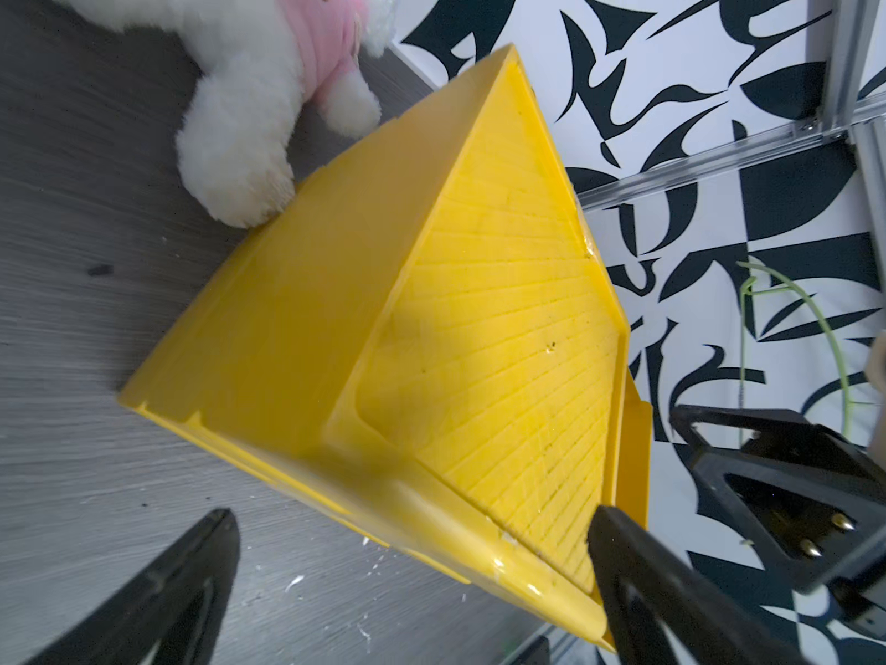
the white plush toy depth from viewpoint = 25.6 centimeters.
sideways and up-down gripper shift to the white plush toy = Left 9.2 centimeters, up 12.7 centimeters.
